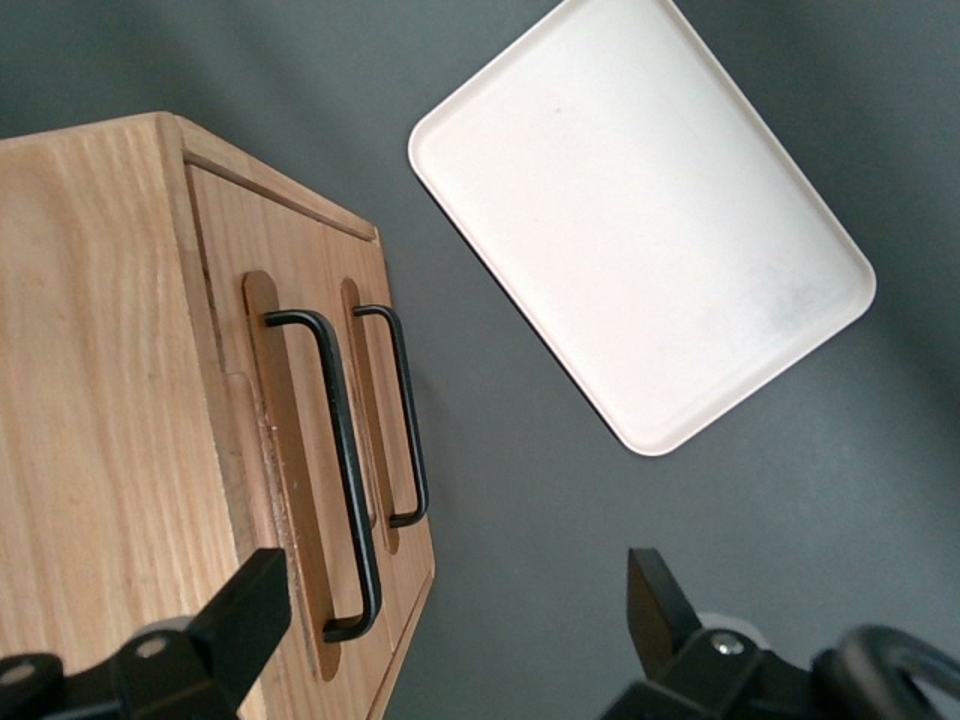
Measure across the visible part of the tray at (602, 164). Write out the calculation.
Physical size ≈ 38.4 cm
Edges: (511, 45), (766, 381)
Size in pixels = √((766 - 511)² + (381 - 45)²) = 422 px
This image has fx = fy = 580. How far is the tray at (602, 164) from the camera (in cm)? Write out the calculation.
Distance = focal length × physical size / size in pixels = 580 × 38.4 / 422 = 52.8 cm
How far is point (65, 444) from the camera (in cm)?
23.2
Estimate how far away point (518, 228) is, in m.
0.535
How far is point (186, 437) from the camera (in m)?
0.227
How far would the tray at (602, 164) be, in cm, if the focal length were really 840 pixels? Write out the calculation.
Distance = focal length × physical size / size in pixels = 840 × 38.4 / 422 = 76.4 cm
